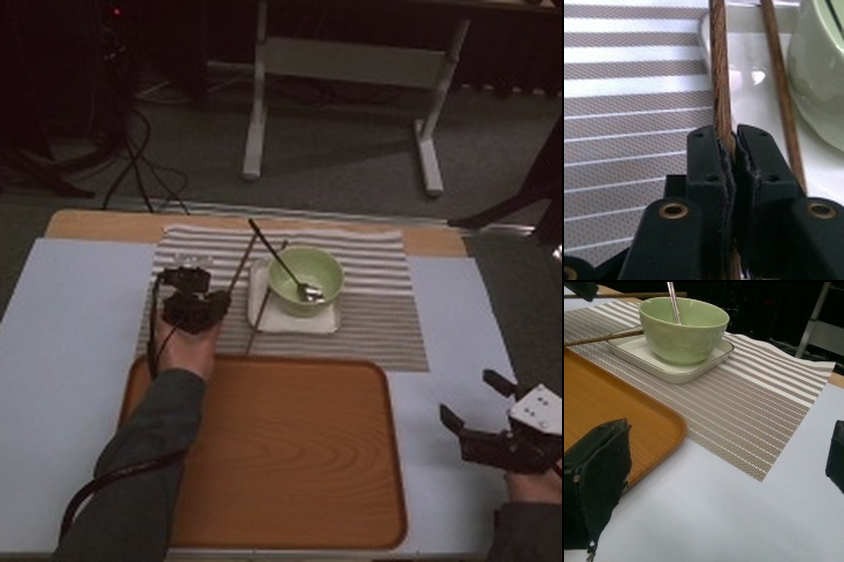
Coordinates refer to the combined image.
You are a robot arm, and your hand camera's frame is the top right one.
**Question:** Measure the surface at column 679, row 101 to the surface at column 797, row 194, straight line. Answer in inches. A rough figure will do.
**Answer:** Around 5 in.

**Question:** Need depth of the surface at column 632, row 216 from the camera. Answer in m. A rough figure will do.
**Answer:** 0.15 m or so.

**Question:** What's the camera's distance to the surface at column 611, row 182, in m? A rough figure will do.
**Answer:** 0.16 m from the camera.

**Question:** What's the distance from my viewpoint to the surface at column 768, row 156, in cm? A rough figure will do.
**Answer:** I'd estimate 9 cm.

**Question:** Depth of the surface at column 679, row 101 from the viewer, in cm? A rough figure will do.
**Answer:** Its depth is about 19 cm.

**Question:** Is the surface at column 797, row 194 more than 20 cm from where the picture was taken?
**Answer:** no

